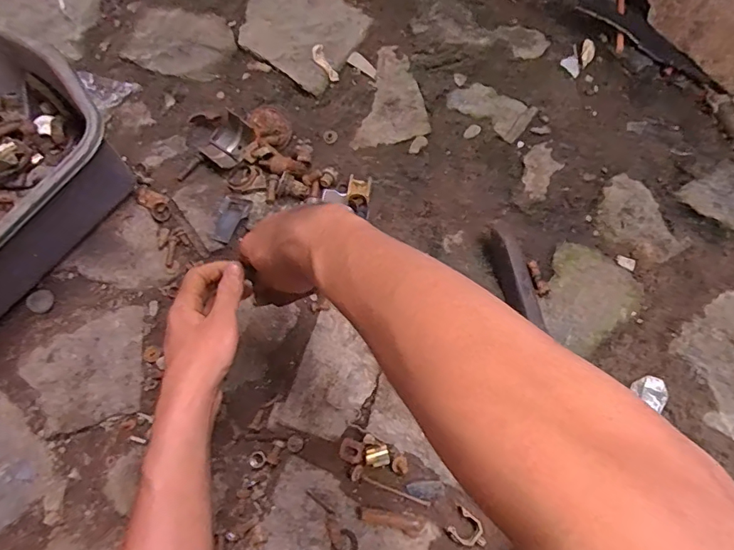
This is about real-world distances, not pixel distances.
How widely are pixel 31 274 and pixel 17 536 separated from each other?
0.27 m

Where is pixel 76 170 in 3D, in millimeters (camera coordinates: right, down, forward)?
(-283, -102, 471)

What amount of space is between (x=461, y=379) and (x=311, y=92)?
548 mm

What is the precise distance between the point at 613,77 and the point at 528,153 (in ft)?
0.58

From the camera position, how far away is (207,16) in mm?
659

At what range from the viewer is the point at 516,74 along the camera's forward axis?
0.63 metres

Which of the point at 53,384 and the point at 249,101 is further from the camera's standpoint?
the point at 249,101

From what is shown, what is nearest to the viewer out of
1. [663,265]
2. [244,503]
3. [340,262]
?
[340,262]

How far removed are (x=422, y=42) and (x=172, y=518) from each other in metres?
0.60

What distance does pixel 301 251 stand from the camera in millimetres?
305

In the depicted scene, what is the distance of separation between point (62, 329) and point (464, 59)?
1.942 feet

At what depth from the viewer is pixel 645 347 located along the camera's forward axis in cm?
52.7

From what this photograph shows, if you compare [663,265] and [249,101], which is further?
[249,101]

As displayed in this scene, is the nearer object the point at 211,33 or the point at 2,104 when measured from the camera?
the point at 2,104

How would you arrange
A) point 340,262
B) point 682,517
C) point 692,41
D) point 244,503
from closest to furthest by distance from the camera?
point 682,517 → point 340,262 → point 244,503 → point 692,41

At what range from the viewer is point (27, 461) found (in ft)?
1.68

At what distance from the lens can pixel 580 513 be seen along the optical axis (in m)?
0.12

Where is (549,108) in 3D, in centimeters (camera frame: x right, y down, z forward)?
(23.6, -21.6, 61.6)

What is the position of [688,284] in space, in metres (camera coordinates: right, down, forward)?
(0.370, 0.011, 0.547)

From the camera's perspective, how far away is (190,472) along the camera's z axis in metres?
0.35

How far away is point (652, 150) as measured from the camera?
0.60 m

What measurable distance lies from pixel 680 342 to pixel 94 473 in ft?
2.11

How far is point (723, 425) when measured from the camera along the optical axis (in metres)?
0.51
